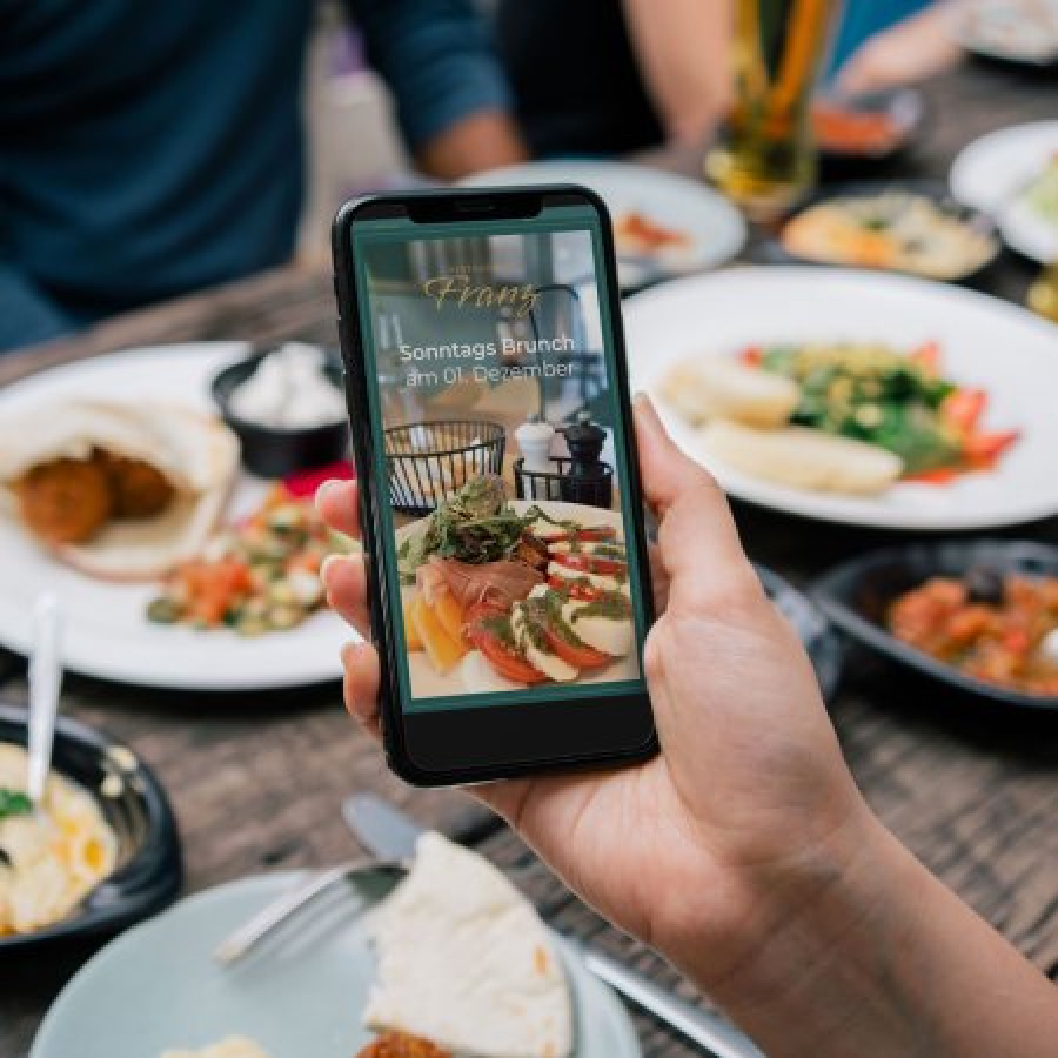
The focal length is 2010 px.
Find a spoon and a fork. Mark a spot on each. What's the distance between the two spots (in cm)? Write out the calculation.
Spoon: pixel (43, 694), depth: about 74.9 cm
Fork: pixel (295, 906), depth: about 68.8 cm
Offset in the image plane: about 12.1 cm
Depth offset = 74.9 - 68.8 = 6.1 cm
Straight-line distance = sqrt(offset in the image plane^2 + depth offset^2) = sqrt(12.1^2 + 6.1^2) = 13.6 cm
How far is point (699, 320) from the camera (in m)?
1.05
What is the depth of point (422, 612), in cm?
65.4
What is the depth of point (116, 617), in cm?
83.4
